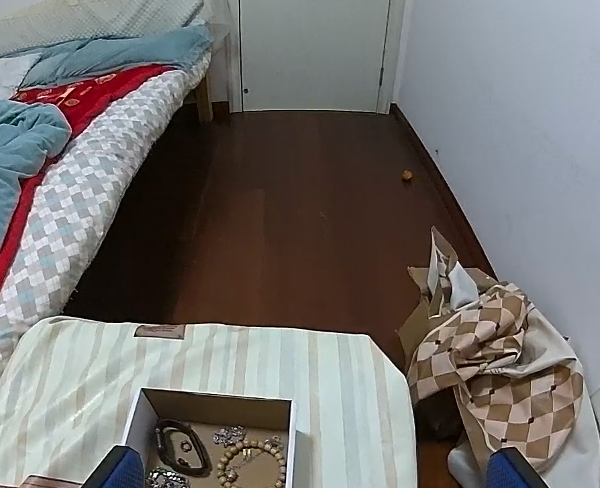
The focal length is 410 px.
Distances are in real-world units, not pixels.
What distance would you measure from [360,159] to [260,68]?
0.832 m

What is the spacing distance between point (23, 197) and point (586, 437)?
1.302 metres

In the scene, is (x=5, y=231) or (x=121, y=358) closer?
(x=121, y=358)

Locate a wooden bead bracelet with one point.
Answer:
(252,468)

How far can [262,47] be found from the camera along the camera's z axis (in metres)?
2.119

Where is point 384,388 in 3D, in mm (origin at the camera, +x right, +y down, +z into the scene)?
(107, 178, 487)

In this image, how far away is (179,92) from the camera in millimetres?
1459

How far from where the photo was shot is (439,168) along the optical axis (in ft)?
5.629

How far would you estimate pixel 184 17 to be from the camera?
1818 mm

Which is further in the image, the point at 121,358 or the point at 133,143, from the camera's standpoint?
the point at 133,143

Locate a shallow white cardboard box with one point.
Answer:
(294, 460)

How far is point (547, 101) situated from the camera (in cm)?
89.3

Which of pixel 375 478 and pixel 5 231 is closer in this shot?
pixel 375 478

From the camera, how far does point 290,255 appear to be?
4.512ft

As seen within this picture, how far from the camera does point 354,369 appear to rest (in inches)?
20.10

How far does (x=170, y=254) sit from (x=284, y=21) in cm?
145.3

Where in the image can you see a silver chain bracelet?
[168,482]

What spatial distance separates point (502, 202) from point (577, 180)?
15.09 inches

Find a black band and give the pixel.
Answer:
(181, 448)

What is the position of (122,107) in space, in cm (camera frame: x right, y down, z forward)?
(-57.0, -47.1, 121.8)

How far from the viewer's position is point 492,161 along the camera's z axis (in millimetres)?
1230
